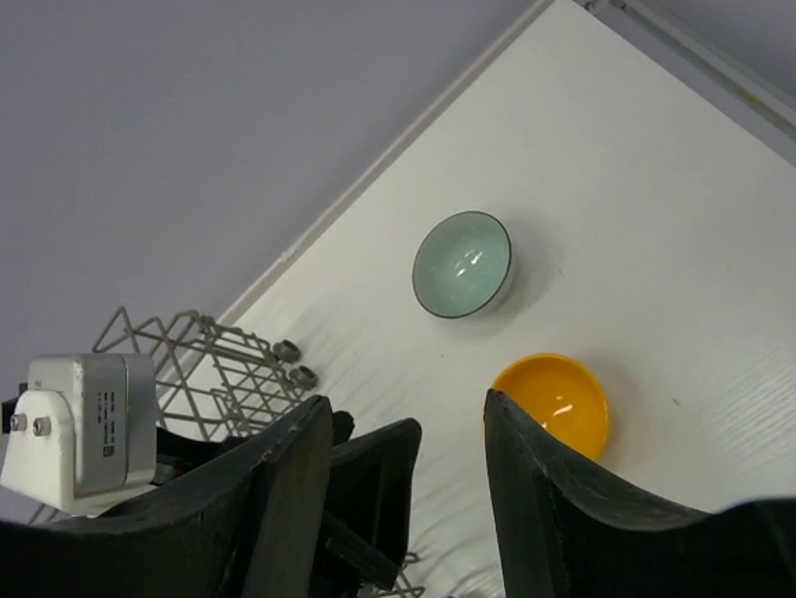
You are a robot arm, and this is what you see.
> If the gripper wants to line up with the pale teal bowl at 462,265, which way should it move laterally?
right
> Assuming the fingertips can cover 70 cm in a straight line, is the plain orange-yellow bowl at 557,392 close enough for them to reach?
yes
